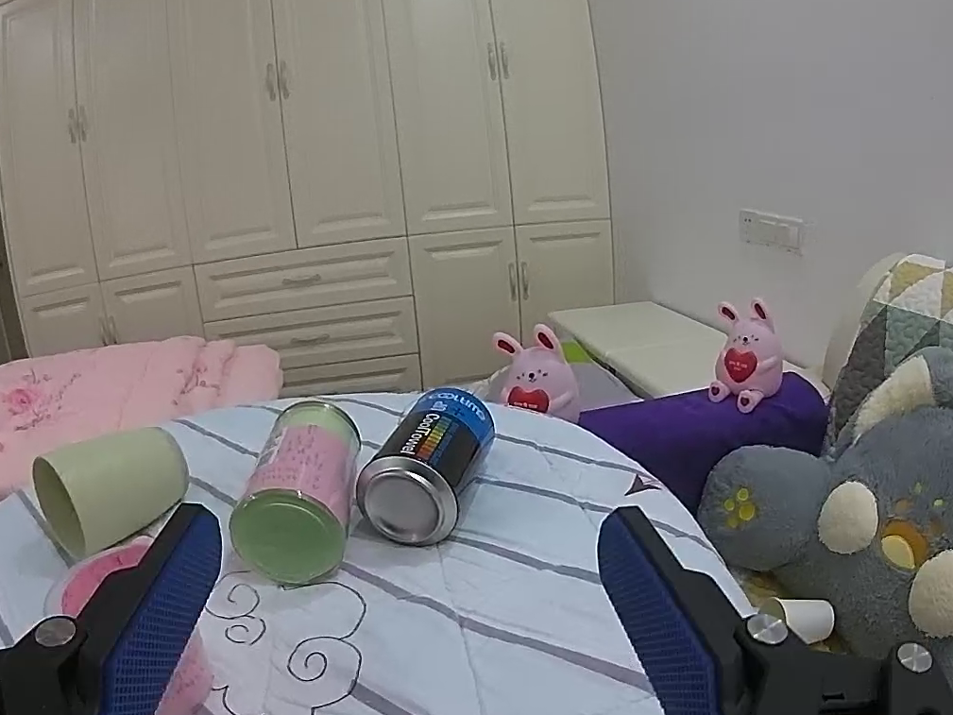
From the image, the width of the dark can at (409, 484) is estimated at 55 mm.
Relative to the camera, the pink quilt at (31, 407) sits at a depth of 1114 mm.
